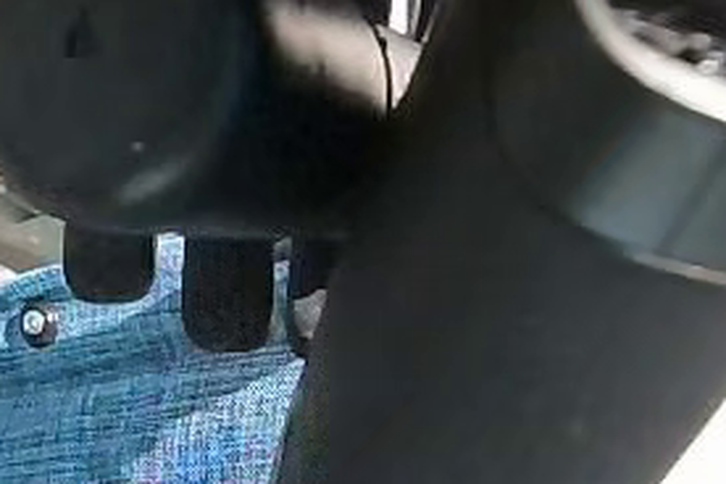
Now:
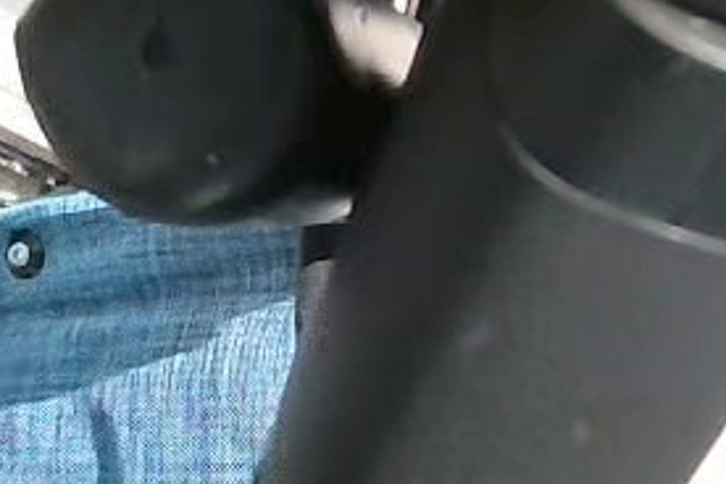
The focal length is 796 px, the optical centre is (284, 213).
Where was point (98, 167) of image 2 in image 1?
on the gripper
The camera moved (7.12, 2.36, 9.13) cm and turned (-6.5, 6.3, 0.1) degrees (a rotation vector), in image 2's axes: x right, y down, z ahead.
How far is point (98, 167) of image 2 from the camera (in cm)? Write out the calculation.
Match in image 1: it moves with the camera, so can't triangulate
Estimated depth ~ 7.1 cm
